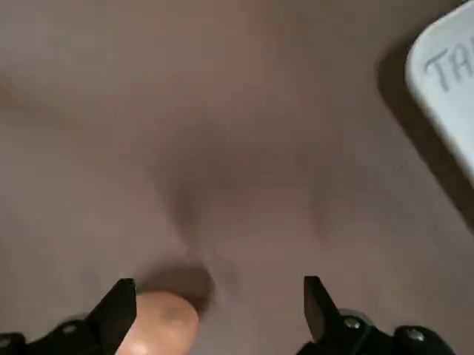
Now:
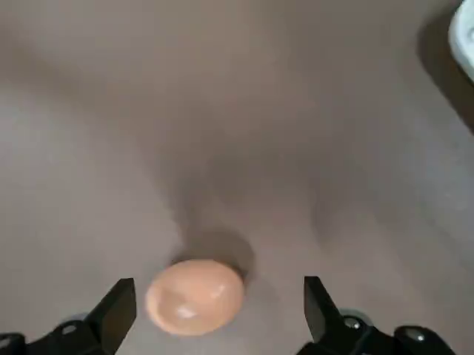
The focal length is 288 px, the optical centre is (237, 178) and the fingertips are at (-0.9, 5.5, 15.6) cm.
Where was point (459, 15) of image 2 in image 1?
[414, 48]
